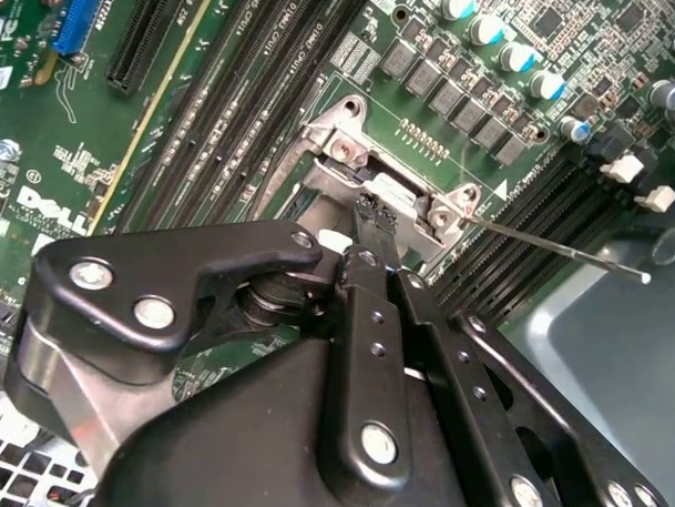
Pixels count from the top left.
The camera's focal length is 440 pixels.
Q: Distance, the thin locking lever seen at column 534, row 241 to point column 62, row 109? Round it.
A: ~16 centimeters
Q: depth from camera for the thin locking lever seen at column 534, row 241
Round it.
A: 14 centimeters or so.
Q: Give me the depth of point column 471, row 271. Round it.
A: I'd say 19 centimeters.
